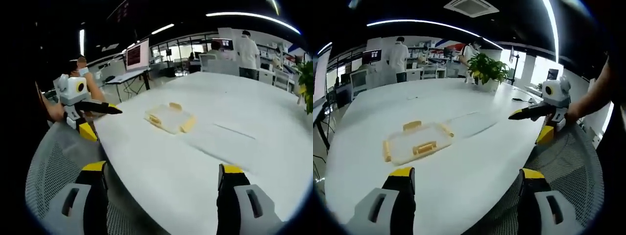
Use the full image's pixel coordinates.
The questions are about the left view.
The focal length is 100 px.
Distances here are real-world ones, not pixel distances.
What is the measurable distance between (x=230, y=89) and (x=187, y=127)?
17.03 inches

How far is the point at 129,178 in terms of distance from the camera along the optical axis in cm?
19.7

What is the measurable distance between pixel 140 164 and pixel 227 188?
0.672 feet

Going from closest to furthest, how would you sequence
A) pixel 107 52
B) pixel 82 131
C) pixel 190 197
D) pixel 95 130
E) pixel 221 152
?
pixel 190 197
pixel 82 131
pixel 221 152
pixel 95 130
pixel 107 52

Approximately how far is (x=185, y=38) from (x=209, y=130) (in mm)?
5784

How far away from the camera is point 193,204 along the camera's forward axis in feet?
0.415

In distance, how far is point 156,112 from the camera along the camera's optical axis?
0.408 metres

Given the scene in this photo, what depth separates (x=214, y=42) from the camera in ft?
5.524

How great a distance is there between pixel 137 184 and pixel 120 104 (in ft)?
1.733

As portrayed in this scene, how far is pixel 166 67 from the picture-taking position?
4753 mm

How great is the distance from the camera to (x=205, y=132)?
0.267 meters

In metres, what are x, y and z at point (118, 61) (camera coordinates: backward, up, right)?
(-4.514, 3.039, -2.198)

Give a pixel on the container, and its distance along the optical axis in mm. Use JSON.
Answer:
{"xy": [170, 117], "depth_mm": 359}

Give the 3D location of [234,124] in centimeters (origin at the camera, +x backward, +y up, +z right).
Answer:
(-26.0, -1.6, 22.9)

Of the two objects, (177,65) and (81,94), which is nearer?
(81,94)

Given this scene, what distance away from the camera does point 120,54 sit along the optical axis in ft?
14.728

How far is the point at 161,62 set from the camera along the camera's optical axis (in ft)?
15.788

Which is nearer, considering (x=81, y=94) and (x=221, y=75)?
(x=81, y=94)
